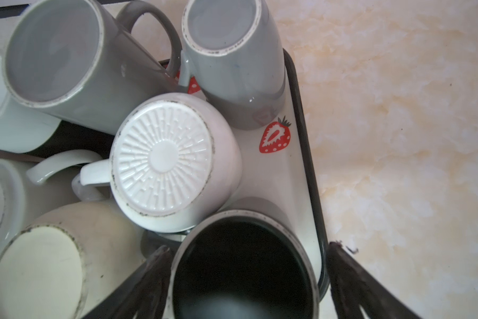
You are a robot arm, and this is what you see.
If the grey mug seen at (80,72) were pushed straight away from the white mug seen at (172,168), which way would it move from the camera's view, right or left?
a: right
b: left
b: left
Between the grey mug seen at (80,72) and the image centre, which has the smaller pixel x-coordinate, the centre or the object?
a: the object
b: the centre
a: the object
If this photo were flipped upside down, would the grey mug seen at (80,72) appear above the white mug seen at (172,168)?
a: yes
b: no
b: no
